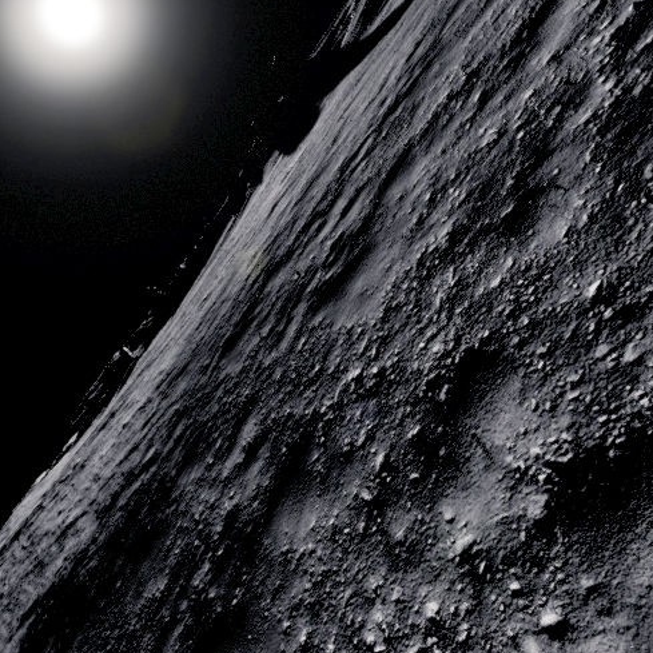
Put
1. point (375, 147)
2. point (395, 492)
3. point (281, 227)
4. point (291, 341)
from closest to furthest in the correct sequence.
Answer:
point (395, 492) → point (291, 341) → point (375, 147) → point (281, 227)

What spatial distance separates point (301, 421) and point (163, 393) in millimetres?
10422

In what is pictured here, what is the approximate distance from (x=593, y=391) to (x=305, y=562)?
2479 mm

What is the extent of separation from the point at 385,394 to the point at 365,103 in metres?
9.04

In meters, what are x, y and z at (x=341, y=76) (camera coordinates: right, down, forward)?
(0.71, -13.74, 23.72)

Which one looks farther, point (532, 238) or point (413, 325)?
point (413, 325)

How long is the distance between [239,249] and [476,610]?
1631 centimetres

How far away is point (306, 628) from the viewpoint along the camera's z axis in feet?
9.90

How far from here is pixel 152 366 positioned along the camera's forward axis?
2095cm

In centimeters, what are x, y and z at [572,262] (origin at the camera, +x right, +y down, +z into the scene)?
(142, -37, 260)

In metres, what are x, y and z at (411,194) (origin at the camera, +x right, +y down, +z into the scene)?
(0.98, -1.55, 5.11)

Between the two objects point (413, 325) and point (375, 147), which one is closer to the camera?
point (413, 325)

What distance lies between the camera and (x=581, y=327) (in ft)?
7.69

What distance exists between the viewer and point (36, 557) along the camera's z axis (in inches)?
604

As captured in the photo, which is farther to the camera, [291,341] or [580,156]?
[291,341]

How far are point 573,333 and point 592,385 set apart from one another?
332 mm

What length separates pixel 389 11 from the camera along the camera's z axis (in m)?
20.2

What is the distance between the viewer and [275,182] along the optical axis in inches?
804

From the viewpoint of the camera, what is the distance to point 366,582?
2.75 metres

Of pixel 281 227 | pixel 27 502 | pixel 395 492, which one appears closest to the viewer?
pixel 395 492

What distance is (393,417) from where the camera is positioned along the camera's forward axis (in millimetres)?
3319

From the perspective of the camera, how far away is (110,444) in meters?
17.3

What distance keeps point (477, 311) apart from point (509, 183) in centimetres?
120
